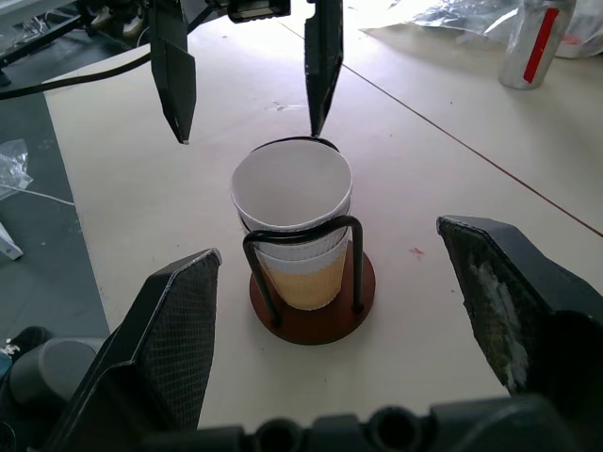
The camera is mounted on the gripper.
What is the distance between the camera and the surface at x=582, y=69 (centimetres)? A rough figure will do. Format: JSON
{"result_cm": 44}
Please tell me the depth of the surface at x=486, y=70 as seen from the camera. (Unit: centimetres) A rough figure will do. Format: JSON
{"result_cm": 48}
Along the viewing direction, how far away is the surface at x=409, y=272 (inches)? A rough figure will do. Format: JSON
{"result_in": 12}
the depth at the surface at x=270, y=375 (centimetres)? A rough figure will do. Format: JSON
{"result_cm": 26}
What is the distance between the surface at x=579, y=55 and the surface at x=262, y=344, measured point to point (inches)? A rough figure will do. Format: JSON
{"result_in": 19}
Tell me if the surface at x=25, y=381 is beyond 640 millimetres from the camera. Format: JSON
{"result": false}
